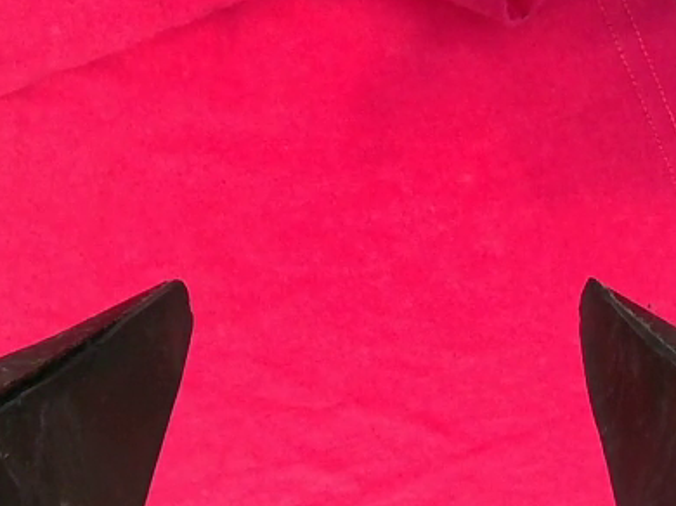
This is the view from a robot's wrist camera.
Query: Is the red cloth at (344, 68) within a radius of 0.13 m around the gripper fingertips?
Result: yes
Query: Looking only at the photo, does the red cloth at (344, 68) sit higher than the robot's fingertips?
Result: yes
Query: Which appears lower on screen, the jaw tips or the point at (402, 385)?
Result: the point at (402, 385)
